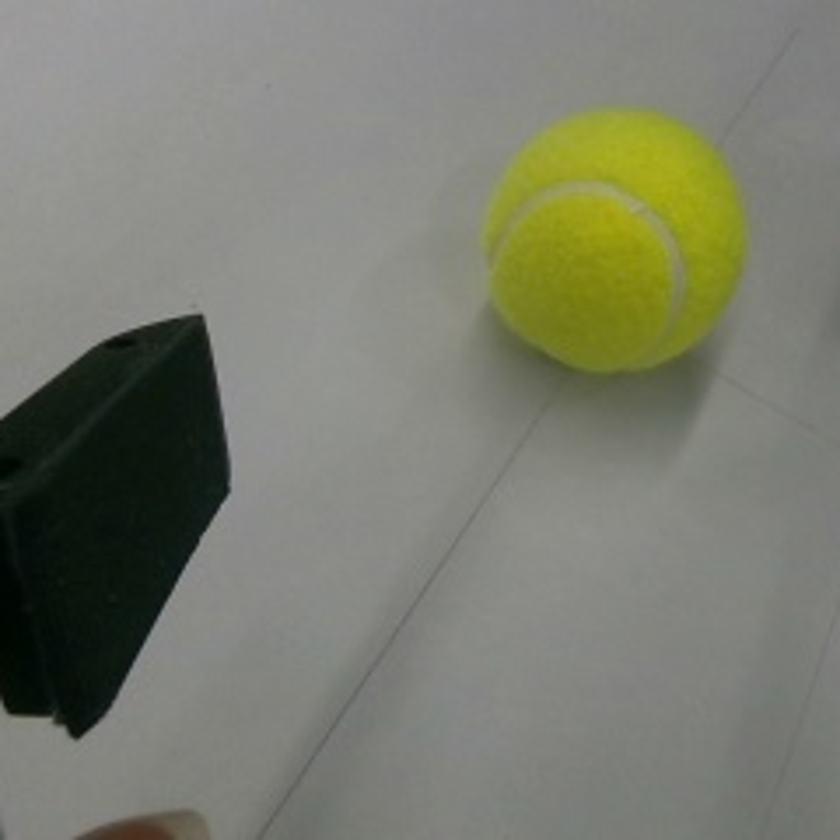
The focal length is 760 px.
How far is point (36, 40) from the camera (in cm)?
24.5
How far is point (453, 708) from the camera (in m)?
0.167
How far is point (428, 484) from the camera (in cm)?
19.3
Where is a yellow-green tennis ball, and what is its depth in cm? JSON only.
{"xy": [614, 225], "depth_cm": 16.6}
